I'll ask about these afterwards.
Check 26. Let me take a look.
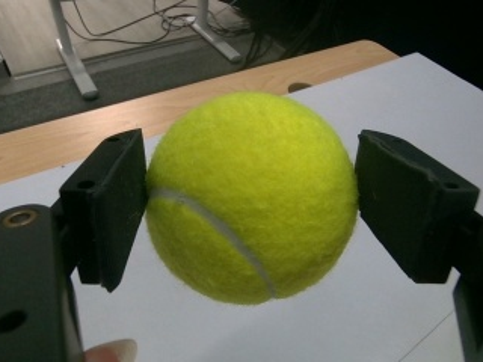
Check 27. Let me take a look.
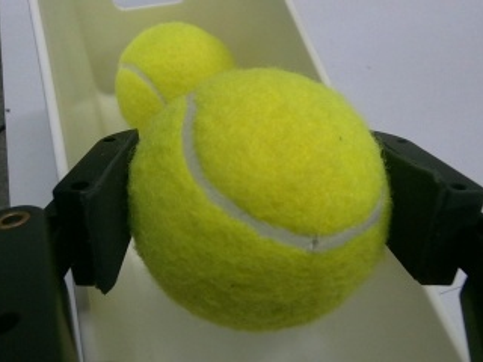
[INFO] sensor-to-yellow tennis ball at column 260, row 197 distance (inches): 2.1
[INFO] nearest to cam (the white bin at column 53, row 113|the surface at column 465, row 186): surface at column 465, row 186
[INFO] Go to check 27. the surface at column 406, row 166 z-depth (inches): 3.3
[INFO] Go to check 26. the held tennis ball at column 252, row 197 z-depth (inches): 2.7
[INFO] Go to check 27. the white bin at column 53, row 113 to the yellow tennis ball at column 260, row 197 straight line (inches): 3.2
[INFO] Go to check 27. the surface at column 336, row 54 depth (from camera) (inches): 9.9
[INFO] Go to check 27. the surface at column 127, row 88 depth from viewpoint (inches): 5.9
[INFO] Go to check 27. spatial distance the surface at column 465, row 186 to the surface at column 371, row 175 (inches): 1.1
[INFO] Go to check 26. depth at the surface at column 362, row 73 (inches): 20.6
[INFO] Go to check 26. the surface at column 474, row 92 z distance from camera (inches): 20.9
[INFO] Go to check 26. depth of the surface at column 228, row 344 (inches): 9.3
